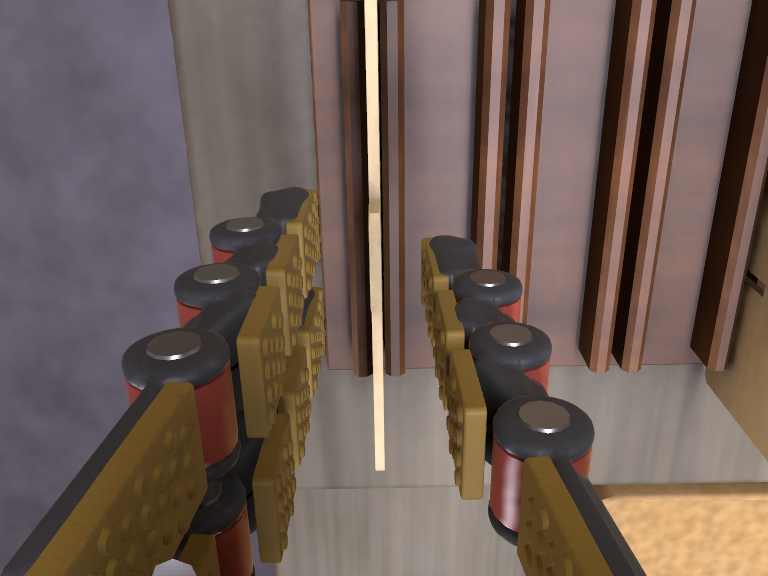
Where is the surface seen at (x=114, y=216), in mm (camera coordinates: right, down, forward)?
(-396, -105, 1073)

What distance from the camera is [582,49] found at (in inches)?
9.06

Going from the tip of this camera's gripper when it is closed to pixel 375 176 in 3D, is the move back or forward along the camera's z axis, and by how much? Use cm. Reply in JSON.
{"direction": "forward", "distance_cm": 2.2}

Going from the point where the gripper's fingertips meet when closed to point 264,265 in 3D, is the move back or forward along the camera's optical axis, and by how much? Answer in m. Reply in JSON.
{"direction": "back", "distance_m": 0.035}

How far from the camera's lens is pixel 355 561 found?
43.3cm

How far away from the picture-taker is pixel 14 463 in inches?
49.41

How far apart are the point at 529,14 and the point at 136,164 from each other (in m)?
0.93

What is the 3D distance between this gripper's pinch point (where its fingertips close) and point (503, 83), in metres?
0.09

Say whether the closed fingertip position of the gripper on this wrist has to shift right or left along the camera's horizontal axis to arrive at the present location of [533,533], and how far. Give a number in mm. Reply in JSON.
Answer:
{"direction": "right", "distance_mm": 23}

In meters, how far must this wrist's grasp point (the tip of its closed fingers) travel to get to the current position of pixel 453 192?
0.09

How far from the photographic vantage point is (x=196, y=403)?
0.10m

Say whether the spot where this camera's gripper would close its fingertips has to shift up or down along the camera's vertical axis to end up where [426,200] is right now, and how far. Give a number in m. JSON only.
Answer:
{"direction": "up", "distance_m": 0.034}

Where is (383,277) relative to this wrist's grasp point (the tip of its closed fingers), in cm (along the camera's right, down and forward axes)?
(0.3, -0.8, 9.3)

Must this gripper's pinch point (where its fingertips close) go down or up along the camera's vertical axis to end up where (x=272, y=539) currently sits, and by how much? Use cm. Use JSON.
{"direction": "down", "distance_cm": 3.9}

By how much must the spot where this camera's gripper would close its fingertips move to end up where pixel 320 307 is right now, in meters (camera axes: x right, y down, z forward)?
(-0.013, 0.001, 0.014)

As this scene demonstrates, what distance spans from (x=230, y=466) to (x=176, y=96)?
0.98 m

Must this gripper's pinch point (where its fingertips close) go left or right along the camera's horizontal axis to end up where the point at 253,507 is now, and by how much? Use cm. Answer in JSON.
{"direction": "left", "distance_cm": 2.0}

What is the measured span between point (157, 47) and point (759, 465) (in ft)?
2.97

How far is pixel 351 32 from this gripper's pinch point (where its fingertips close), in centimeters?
8.8

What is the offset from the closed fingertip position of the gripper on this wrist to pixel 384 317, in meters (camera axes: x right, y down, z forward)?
(0.003, 0.007, 0.100)
